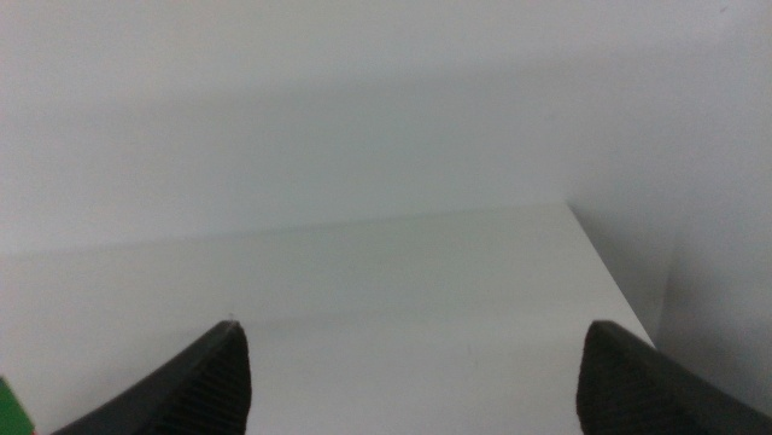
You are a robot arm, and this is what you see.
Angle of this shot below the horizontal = 30°
